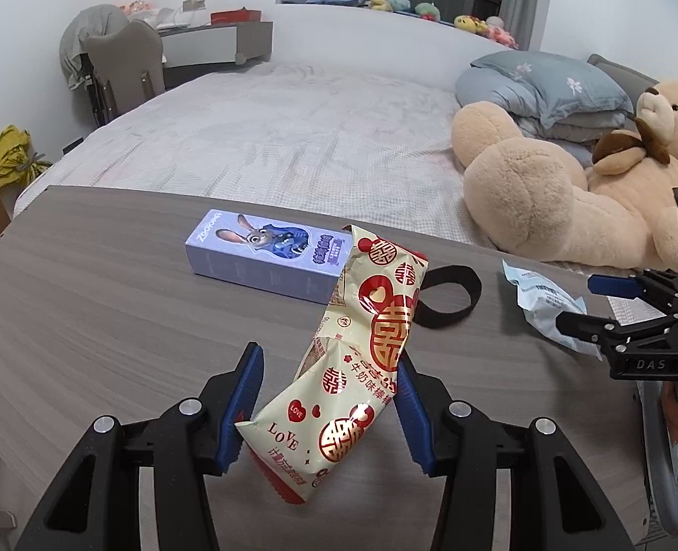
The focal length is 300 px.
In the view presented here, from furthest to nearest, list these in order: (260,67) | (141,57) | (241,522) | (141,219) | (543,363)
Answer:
(260,67) > (141,57) > (141,219) > (543,363) > (241,522)

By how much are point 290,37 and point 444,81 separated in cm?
87.4

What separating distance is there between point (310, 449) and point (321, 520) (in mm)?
79

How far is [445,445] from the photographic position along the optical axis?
0.07 m

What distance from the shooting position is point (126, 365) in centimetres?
15.7

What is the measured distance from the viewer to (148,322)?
18.2cm

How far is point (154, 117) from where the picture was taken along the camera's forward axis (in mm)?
696

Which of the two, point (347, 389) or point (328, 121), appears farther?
point (328, 121)

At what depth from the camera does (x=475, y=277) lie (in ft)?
0.74

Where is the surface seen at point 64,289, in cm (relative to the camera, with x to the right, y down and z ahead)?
(-23.8, 1.3, 18.3)

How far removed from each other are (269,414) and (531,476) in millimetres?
76

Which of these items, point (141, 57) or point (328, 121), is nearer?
point (328, 121)

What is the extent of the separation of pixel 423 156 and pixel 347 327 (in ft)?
2.09

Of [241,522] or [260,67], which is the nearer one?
[241,522]

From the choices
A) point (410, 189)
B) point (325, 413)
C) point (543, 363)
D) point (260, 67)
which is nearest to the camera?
point (325, 413)

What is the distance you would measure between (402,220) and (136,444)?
440 mm

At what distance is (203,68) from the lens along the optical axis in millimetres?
1117

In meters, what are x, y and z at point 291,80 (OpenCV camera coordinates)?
(-0.186, -0.803, 1.054)

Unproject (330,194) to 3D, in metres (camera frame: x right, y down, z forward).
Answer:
(-0.013, -0.131, 0.482)

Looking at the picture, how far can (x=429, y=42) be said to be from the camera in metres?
1.20

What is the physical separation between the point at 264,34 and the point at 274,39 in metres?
0.12

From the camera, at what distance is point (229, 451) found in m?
0.07

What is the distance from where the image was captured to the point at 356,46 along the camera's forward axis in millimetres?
1283
